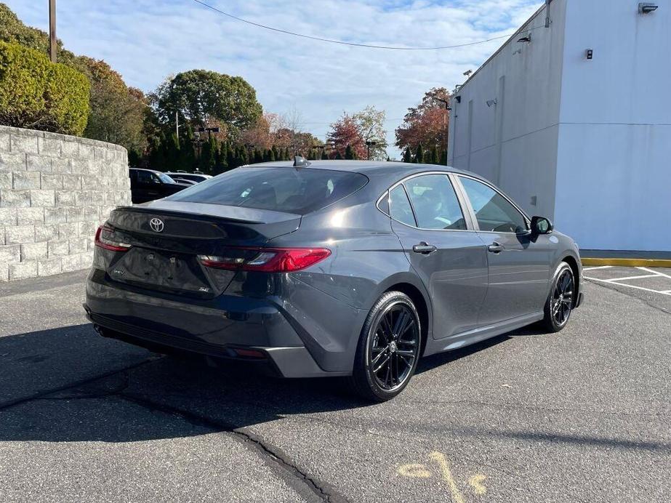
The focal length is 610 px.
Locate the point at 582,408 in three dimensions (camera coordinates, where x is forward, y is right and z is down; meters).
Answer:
(3.98, 1.61, 1.02)

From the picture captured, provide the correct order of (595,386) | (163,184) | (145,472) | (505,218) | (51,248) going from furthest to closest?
(163,184)
(51,248)
(505,218)
(595,386)
(145,472)

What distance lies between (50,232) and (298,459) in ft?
21.2

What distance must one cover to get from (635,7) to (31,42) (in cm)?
3469

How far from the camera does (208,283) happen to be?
11.0 feet

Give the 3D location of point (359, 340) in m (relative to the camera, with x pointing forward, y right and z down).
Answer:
(3.64, 0.14, 0.53)

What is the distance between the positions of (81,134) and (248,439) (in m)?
8.54

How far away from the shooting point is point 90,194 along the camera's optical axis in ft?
30.2

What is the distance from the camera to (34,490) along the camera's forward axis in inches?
106

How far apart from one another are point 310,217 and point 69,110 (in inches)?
292

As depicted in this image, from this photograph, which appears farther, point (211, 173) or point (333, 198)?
point (211, 173)

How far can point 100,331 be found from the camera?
12.8 feet

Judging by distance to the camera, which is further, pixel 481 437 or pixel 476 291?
pixel 476 291

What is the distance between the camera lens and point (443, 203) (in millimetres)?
4645

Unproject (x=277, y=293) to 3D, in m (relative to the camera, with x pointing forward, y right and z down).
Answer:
(3.26, -0.31, 0.22)

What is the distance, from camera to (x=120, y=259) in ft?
12.3

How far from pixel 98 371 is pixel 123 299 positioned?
0.94 meters

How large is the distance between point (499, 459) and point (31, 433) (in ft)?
8.11

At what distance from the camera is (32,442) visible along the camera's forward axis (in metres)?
3.14

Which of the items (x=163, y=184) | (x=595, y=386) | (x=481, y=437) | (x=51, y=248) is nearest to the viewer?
(x=481, y=437)

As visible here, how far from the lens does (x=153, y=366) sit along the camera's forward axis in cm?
445

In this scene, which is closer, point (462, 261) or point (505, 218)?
point (462, 261)

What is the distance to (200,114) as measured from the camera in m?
70.0
